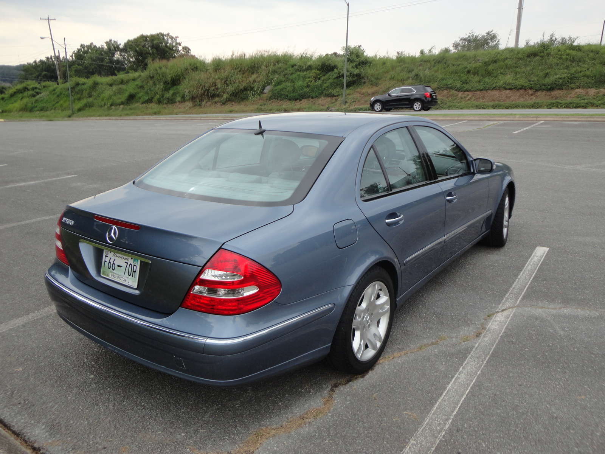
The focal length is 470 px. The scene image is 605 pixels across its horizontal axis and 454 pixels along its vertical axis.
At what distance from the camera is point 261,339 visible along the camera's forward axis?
84.6 inches

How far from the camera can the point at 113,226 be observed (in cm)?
238

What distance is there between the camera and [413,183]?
3.35 m

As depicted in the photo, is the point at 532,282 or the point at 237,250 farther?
the point at 532,282

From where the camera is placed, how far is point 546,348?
10.0 feet

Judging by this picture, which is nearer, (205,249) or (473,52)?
(205,249)

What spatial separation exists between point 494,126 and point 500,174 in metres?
14.5

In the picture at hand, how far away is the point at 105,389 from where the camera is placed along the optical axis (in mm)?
2660

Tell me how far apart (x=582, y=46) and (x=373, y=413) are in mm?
42322

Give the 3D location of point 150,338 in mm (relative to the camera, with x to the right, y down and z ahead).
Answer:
(-725, 530, 2227)

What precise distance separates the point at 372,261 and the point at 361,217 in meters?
0.26

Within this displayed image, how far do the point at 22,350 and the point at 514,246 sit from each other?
15.3 feet

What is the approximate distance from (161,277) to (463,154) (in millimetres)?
3078

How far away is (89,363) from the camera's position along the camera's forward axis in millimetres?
2926

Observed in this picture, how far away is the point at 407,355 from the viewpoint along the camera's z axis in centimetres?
301

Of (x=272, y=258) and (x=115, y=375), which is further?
(x=115, y=375)

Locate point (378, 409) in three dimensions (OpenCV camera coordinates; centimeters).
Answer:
(40, 97, 248)

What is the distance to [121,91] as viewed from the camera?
159 ft

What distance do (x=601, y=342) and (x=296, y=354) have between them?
2.17m

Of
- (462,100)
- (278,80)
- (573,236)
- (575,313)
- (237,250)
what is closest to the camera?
(237,250)

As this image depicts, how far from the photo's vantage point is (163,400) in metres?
2.57

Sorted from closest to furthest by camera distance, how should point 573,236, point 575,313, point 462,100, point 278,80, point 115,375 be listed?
point 115,375, point 575,313, point 573,236, point 462,100, point 278,80

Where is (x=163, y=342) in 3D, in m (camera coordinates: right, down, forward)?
(-0.65, 0.54, 2.19)
